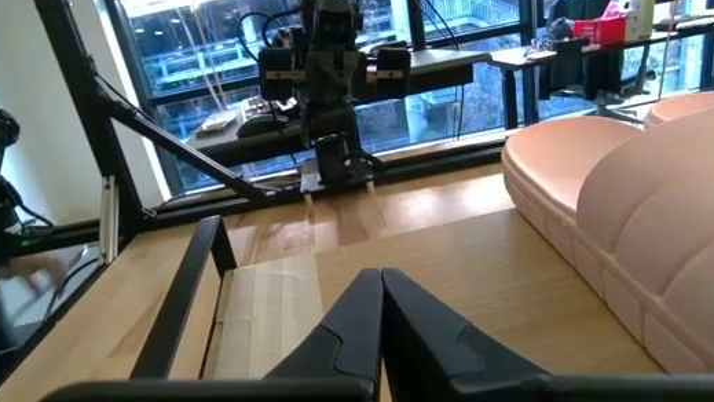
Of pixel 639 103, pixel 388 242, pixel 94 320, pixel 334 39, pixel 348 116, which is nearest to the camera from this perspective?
pixel 388 242

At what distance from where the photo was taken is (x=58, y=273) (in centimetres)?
65.6

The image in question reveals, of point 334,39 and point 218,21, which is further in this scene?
point 218,21

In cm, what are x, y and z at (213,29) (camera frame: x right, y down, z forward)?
(-108.1, -129.2, 333.3)

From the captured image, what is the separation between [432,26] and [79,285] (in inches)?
135.58

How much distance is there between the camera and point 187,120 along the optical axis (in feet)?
11.384

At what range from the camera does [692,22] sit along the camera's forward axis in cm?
238.3

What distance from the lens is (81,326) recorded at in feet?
1.630

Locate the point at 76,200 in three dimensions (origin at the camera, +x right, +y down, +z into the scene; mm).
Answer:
(-1953, -5, 3008)

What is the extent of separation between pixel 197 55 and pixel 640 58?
3.205 meters

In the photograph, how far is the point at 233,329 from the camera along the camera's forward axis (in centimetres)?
19.0

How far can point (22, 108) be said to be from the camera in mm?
2805

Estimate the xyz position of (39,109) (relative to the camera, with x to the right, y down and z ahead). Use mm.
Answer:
(-2083, -600, 2827)

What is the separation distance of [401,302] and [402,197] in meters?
0.629

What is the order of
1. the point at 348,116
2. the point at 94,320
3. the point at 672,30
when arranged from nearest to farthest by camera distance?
the point at 94,320 → the point at 348,116 → the point at 672,30

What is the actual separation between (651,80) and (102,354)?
382.6 cm

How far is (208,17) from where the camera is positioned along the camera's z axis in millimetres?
3302

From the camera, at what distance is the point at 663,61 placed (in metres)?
3.166

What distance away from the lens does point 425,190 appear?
726 mm

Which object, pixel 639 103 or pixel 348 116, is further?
pixel 639 103

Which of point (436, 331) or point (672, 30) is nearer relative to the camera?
point (436, 331)

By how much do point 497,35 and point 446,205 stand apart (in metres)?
3.400

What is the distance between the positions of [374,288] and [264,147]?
1004 mm
